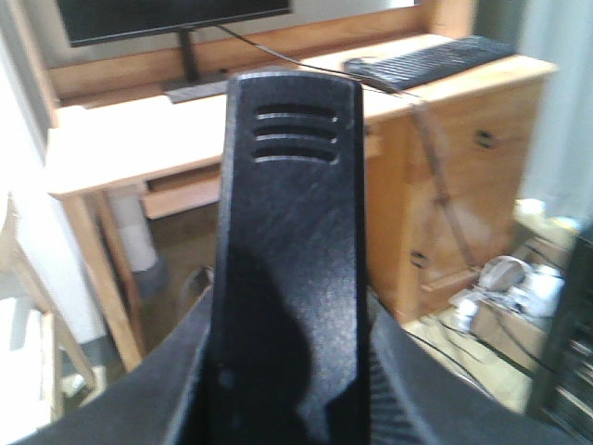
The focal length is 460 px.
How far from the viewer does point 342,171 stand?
0.081 metres

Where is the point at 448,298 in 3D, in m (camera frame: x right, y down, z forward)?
(0.505, 0.300, 1.421)

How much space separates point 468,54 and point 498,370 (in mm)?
845

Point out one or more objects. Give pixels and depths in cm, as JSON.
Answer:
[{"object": "desk", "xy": [140, 139], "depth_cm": 89.3}, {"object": "black stapler", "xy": [288, 233], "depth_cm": 10.2}]

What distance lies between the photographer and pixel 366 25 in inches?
58.54

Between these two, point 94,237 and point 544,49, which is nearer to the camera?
point 94,237

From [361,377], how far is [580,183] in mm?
1888

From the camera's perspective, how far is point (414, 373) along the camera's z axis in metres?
0.065

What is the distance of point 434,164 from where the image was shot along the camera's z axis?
1155 mm

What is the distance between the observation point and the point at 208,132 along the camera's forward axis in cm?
89.2

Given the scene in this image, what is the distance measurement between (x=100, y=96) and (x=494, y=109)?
1.001m

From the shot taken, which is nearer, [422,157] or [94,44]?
[94,44]

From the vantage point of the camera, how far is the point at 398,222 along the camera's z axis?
119.8cm

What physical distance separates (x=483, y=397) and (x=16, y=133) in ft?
3.689

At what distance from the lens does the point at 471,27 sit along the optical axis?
54.94 inches

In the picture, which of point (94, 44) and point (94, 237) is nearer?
point (94, 237)

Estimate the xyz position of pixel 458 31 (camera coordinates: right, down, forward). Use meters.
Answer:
(0.533, -0.525, 1.421)

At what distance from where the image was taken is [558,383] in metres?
0.960
